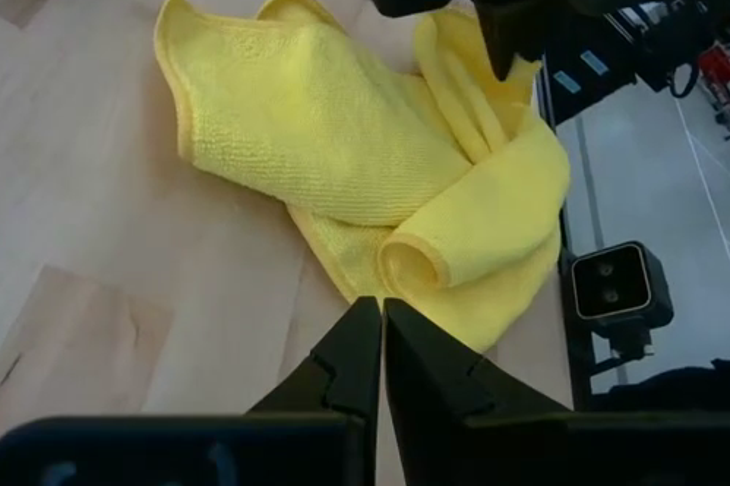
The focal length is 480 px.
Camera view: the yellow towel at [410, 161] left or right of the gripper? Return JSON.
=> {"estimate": "right"}
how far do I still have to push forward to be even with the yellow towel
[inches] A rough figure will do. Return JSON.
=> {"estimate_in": 5}
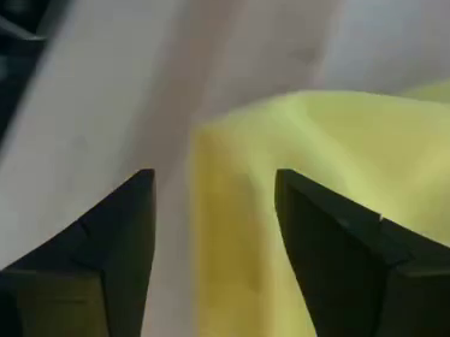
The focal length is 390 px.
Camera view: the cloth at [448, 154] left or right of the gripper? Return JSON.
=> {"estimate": "right"}
